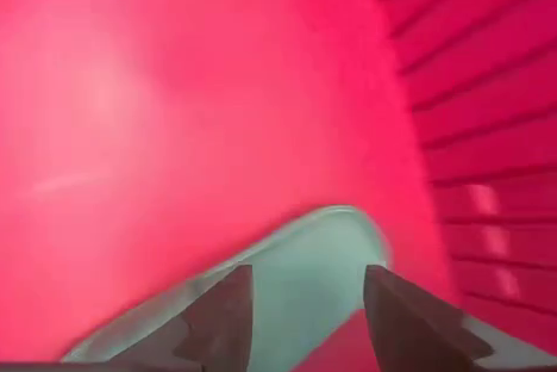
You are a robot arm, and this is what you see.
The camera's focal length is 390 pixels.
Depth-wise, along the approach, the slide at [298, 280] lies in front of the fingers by 5.9 inches.
